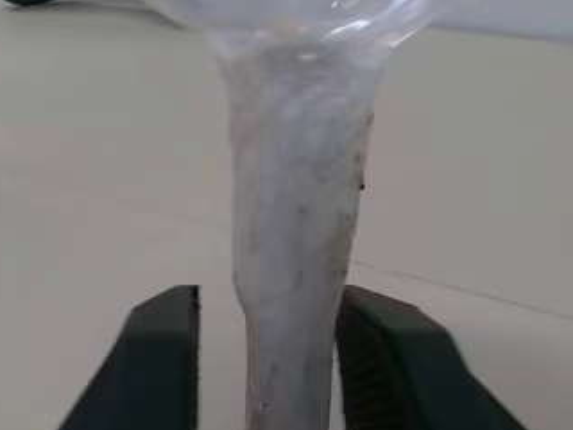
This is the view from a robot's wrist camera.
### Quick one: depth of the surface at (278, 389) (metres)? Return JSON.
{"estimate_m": 0.087}

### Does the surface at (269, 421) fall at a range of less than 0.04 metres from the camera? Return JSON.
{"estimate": false}

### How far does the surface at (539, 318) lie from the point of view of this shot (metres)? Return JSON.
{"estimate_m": 0.229}

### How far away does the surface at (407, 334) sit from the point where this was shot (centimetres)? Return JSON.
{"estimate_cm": 7.9}

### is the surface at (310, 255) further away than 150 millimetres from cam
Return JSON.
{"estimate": false}

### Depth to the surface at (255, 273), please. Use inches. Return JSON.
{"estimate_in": 3.3}

